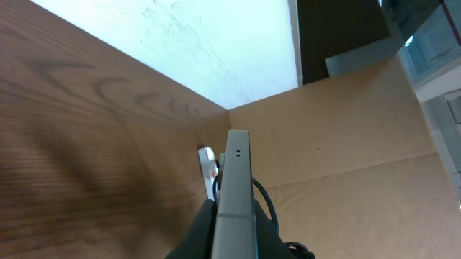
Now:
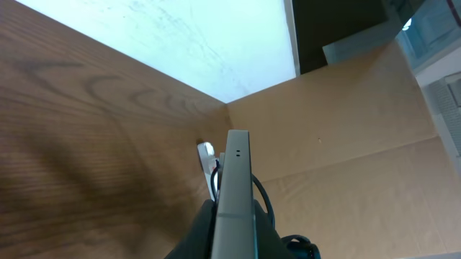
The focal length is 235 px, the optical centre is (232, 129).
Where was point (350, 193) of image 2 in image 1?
[347, 204]
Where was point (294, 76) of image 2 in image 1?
[296, 86]
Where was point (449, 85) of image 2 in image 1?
[448, 102]
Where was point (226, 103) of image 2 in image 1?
[228, 110]
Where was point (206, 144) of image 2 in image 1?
[207, 150]
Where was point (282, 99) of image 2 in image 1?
[284, 108]
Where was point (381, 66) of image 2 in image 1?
[382, 80]
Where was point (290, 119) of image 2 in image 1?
[291, 128]
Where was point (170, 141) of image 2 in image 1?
[172, 144]
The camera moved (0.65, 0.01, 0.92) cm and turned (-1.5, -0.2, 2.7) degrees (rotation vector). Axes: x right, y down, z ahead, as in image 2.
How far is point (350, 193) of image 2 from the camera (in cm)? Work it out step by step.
Same point in image 1: (347, 204)
Lens distortion: small
Without the rotation = (347, 204) rotated by (1.5, 0.2, -2.7) degrees = (350, 192)
Shift in y = 192 - 193 = -1 px, too small to triangulate
Depth by eye ≈ 93.5 cm
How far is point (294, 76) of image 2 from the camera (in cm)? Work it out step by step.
Same point in image 1: (296, 86)
Lens distortion: small
Without the rotation = (296, 86) rotated by (1.5, 0.2, -2.7) degrees = (295, 77)
Shift in x = 295 - 294 = 1 px, too small to triangulate
Depth by eye ≈ 100.1 cm
